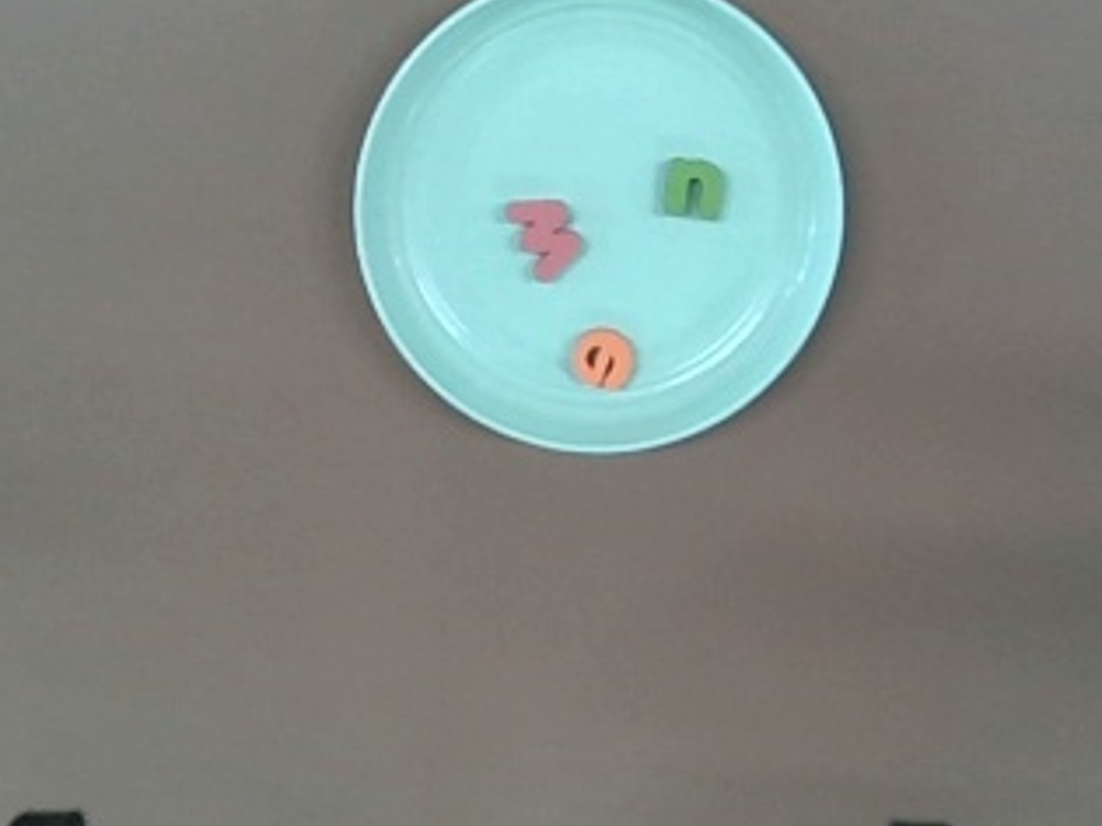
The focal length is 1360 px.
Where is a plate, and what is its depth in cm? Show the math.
Position in the image: (624, 99)
Edge pixels: (355, 211), (841, 211)
Size in pixels = 841 - 355 = 486 px
Real size ≈ 19.7 cm
Depth = focal length * real size / size in pixels = 1360 * 19.7 / 486 = 55.1 cm
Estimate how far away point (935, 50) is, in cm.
55.2
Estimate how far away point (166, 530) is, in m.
0.618
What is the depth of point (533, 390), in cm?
58.4
